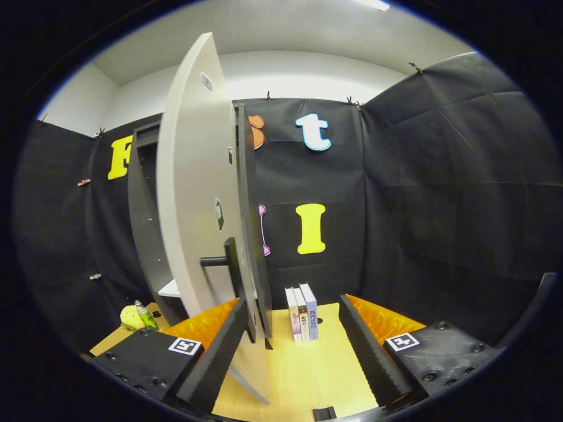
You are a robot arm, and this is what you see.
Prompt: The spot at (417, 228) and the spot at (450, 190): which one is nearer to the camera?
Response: The spot at (450, 190).

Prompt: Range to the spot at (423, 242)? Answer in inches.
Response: ~23.1 inches.

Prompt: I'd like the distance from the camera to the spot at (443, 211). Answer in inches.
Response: ~19.9 inches.

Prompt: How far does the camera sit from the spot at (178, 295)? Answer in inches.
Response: ~19.2 inches.

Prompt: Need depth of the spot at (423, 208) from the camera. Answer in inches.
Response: ~23.3 inches.

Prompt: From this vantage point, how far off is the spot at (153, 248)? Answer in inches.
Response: ~21.5 inches.

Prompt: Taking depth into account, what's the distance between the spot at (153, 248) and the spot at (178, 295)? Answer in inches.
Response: ~7.9 inches.

